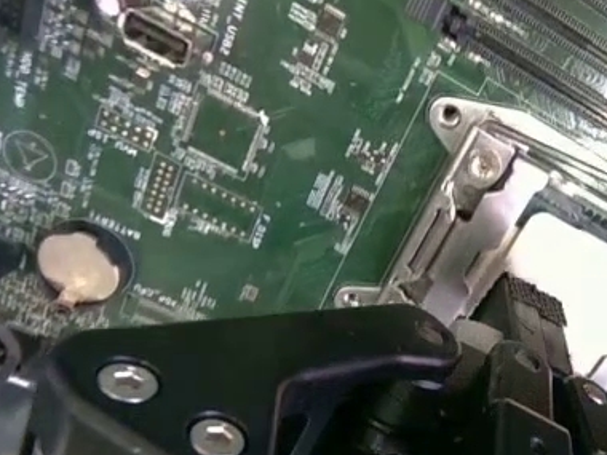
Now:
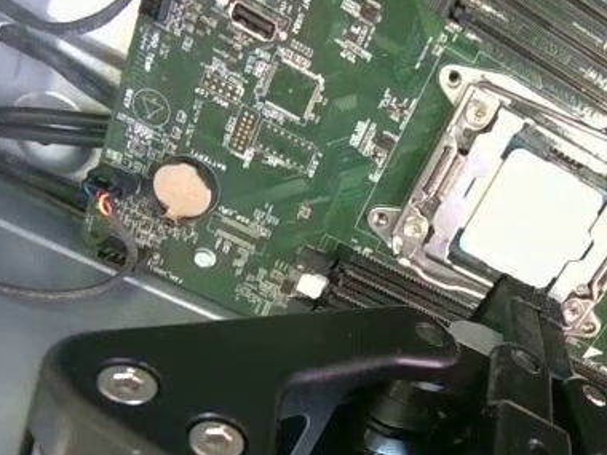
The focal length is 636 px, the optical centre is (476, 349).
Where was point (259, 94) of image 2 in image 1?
[179, 139]
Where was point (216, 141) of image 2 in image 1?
[123, 201]
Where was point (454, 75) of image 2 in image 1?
[450, 112]
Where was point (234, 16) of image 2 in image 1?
[127, 32]
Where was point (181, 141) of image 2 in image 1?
[75, 200]
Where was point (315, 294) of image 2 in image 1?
hidden
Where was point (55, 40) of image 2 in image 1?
out of view
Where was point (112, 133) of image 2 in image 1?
out of view
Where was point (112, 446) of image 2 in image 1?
on the gripper
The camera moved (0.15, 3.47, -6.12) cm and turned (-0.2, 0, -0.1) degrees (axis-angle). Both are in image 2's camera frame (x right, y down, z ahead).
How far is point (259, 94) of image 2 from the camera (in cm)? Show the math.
In image 1: (179, 139)
Lens distortion: small
With the camera's turn undone = (179, 139) rotated by (0.2, 0, 0.1) degrees = (179, 136)
Disparity in x = 179 - 259 = -80 px
Pixels from centre = 179 - 476 = -297 px
Depth = (focal length × move right - pixels from centre × move ahead) / disparity = (636 × 0.15 - (-297) × (-6.12)) / (-80) = (95.4 - 1817.64) / (-80) = -1722.24 / (-80) = 21.5 cm
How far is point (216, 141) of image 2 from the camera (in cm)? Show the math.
In image 1: (123, 201)
Lens distortion: small
With the camera's turn undone = (123, 201) rotated by (0.2, 0, 0.1) degrees = (123, 198)
Disparity in x = 123 - 216 = -93 px
Pixels from centre = 123 - 476 = -353 px
Depth = (focal length × move right - pixels from centre × move ahead) / disparity = (636 × 0.15 - (-353) × (-6.12)) / (-93) = (95.4 - 2160.36) / (-93) = -2064.96 / (-93) = 22.2 cm
